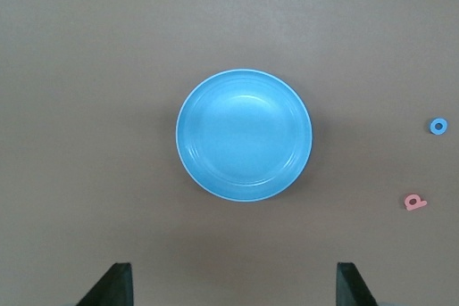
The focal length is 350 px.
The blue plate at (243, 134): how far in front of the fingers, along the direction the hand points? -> approx. 14.2in
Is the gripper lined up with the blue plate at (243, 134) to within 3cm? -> no
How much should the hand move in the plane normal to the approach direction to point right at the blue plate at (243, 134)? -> left 0.4in / up 1.5in
